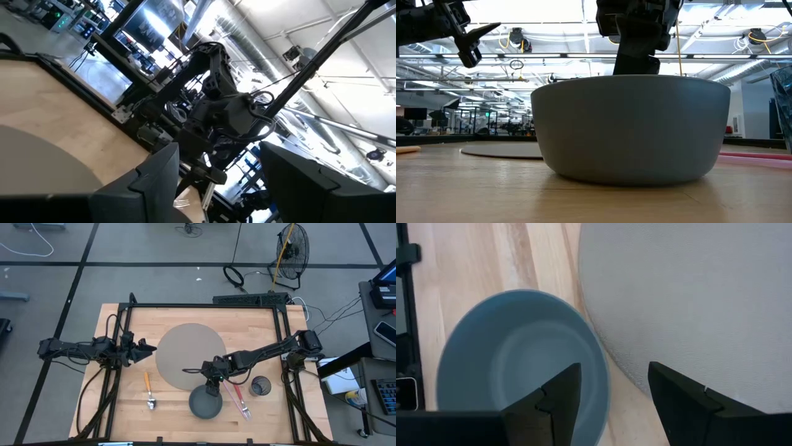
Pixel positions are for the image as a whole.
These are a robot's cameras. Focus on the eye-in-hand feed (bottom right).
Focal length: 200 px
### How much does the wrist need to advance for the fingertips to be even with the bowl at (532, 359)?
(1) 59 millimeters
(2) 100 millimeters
(2)

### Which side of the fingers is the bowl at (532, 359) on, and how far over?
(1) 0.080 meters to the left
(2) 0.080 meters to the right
(1)

